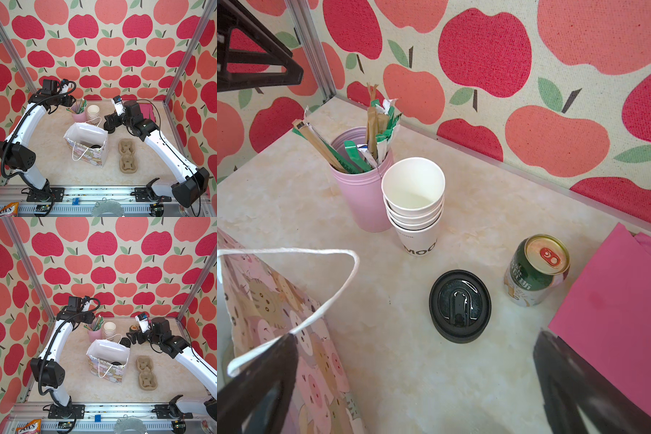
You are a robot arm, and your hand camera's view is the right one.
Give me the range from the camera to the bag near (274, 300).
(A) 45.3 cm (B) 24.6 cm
(B) 24.6 cm
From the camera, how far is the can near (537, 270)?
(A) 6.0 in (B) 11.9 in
(B) 11.9 in
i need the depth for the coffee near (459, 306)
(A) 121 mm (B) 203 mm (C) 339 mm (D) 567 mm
(C) 339 mm
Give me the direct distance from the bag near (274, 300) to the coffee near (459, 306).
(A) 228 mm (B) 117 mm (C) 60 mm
(A) 228 mm
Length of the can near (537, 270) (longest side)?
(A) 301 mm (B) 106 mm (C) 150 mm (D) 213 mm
(B) 106 mm
